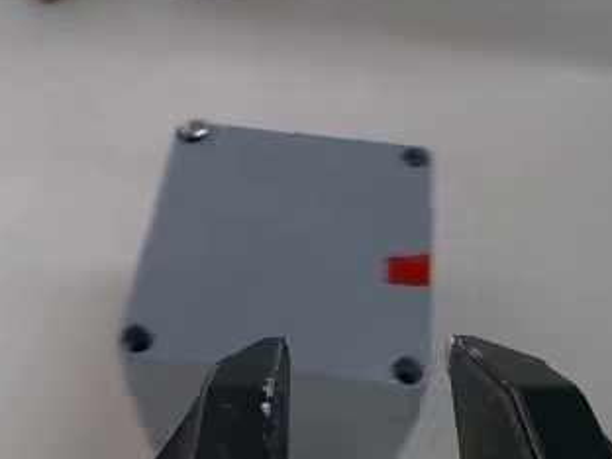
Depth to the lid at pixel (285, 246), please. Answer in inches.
7.6 inches
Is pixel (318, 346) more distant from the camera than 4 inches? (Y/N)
Y
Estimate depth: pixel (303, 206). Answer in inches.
7.9 inches
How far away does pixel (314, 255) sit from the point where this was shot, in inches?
7.6 inches
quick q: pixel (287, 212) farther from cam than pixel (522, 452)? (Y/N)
Y
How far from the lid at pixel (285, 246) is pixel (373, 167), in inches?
1.4 inches
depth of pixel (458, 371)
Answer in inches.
3.7 inches
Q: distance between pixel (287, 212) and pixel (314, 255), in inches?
0.6 inches
